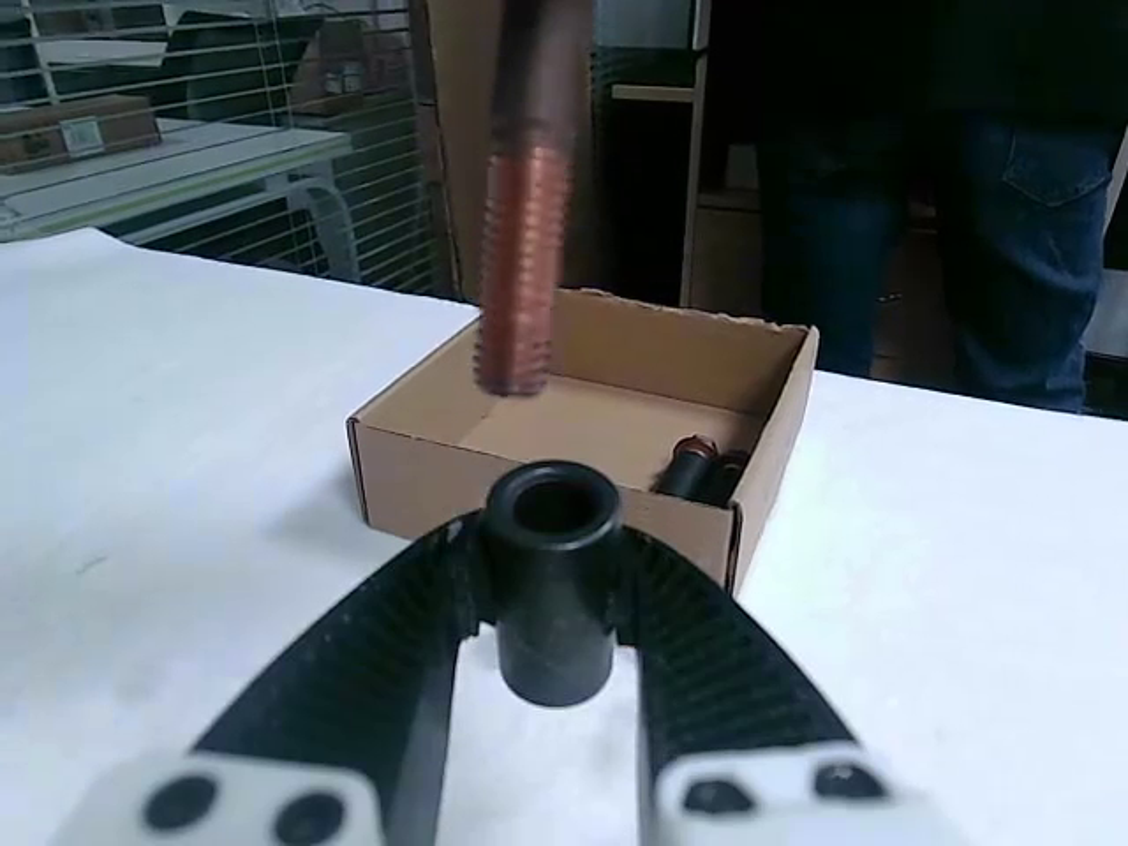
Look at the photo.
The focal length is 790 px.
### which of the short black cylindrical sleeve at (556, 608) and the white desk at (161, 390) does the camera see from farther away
white desk

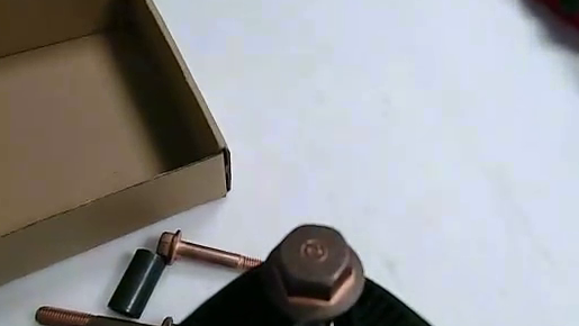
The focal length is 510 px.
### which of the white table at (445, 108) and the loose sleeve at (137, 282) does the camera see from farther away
white table

